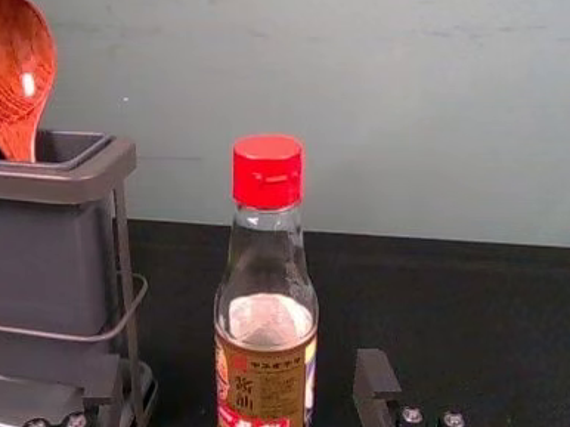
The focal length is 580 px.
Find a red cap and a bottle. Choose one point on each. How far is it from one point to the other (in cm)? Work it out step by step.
Red cap: pixel (266, 161), depth ~ 22.6 cm
Bottle: pixel (266, 299), depth ~ 24.6 cm
Gap in the image plane ~ 5.8 cm
Depth gap = 24.6 - 22.6 = 2.0 cm
Distance = sqrt(gap in the image plane**2 + depth gap**2) = sqrt(5.8**2 + 2.0**2) = 6.1 cm
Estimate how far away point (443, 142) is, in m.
0.786
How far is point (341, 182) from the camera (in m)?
0.834
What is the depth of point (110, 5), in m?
0.804
